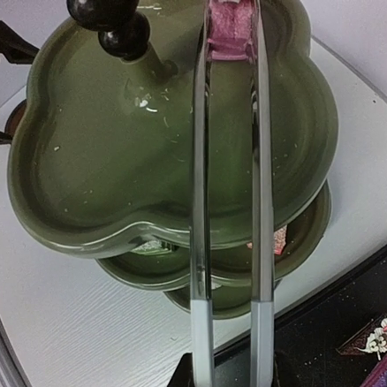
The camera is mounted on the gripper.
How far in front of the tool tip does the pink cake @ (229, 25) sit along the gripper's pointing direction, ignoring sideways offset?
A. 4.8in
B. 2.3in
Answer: B
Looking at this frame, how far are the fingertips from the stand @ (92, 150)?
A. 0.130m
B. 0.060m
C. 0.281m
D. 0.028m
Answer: A
